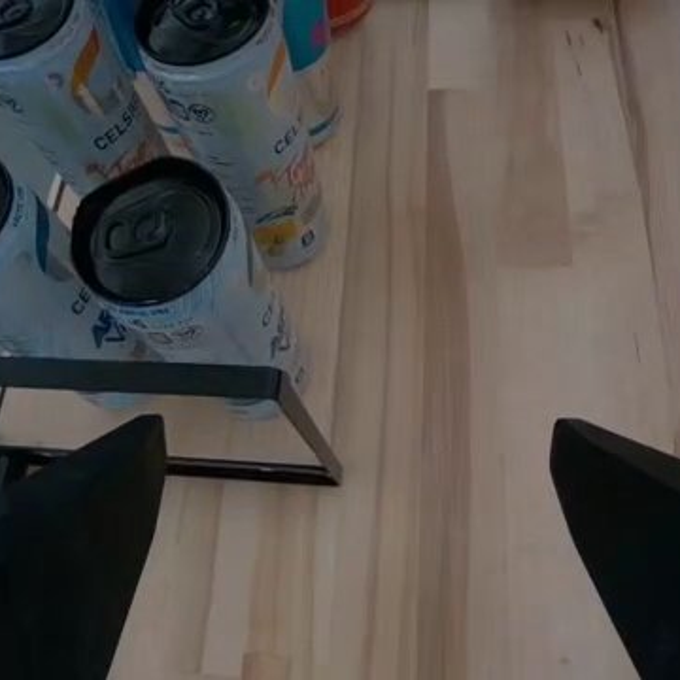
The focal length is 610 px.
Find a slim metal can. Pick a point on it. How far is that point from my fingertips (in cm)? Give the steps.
Where the fingertips would meet: at (376, 453), depth ~ 11.0 cm
Slim metal can: at (36, 44), depth ~ 24.2 cm
Ahead = object depth - fingertip depth = 24.2 - 11.0 = 13.2 cm
Right of the fingertips ~ -12.3 cm
Down from the fingertips ~ -14.0 cm
Distance = sqrt(ahead**2 + right**2 + down**2) = sqrt(13.2**2 + (-12.3)**2 + (-14.0)**2) = 22.8 cm
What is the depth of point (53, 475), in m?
0.078
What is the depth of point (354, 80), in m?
0.473
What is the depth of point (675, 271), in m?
0.375
